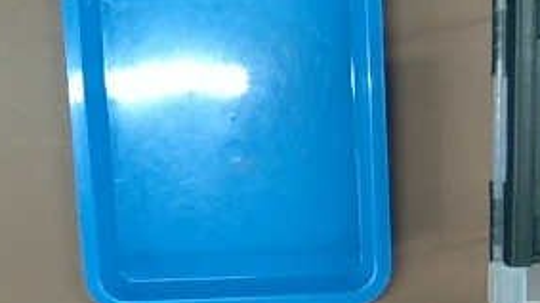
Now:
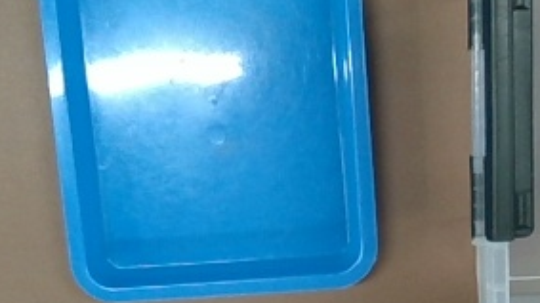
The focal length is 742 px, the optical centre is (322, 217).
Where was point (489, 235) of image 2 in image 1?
[507, 260]
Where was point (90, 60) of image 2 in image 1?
[110, 73]
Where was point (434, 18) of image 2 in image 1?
[452, 42]
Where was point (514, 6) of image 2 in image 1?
[537, 35]
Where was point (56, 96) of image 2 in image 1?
[75, 108]
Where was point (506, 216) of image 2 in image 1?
[525, 241]
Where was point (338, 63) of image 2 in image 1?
[357, 84]
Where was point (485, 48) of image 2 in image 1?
[508, 76]
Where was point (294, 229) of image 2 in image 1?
[308, 247]
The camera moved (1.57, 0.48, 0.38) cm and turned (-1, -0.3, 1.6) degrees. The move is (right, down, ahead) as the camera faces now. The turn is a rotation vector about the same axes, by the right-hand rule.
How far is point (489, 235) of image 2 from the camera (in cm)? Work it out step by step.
Same point in image 1: (507, 260)
Lens distortion: small
Corrected for the turn = (507, 260) rotated by (1, 0.3, -1.6) degrees = (512, 242)
Parallax in x = 512 − 489 = 23 px
Pixels from centre = 512 − 322 = 190 px
Depth = (focal length × move right − pixels from centre × move ahead) ÷ parallax = (742 × 1.57 − 190 × 0.38) ÷ 23 = (1164.94 − 72.2) ÷ 23 = 1092.74 ÷ 23 = 47.5 cm
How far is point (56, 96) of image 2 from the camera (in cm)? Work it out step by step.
Same point in image 1: (75, 108)
Lens distortion: small
Corrected for the turn = (75, 108) rotated by (1, 0.3, -1.6) degrees = (76, 102)
Parallax in x = 76 − 56 = 20 px
Pixels from centre = 76 − 322 = -246 px
Depth = (focal length × move right − pixels from centre × move ahead) ÷ parallax = (742 × 1.57 − (-246) × 0.38) ÷ 20 = (1164.94 − (-93.48)) ÷ 20 = 1258.42 ÷ 20 = 62.9 cm
